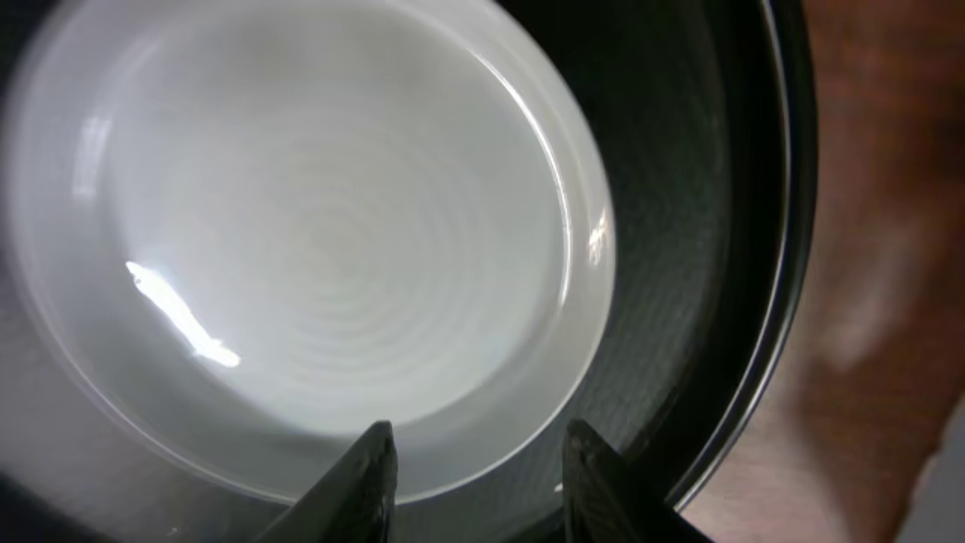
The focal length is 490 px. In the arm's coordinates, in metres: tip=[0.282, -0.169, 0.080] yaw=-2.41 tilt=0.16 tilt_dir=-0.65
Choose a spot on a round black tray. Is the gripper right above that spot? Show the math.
Round black tray: at (685, 70)
Spot straight below the gripper: (488, 296)
Offset right in the image ≈ 0.060 m
Offset up in the image ≈ 0.076 m
Image right, in the arm's axes = (cos(yaw), sin(yaw)) = (cos(-2.41), sin(-2.41)) = (-0.744, -0.668)
Image up, in the arm's axes = (-sin(yaw), cos(yaw)) = (0.668, -0.744)
Move = offset right × image right + offset up × image up = 0.060 × (-0.744, -0.668) + 0.076 × (0.668, -0.744) = (0.006, -0.097) m
Target = tip + move = (0.282, -0.169) + (0.006, -0.097) = (0.288, -0.266) m
Length of the move = √(0.006² + (-0.097)²) = 0.097 m
Lined up (within 0.02 m)? 0.097 ≥ 0.02, so no
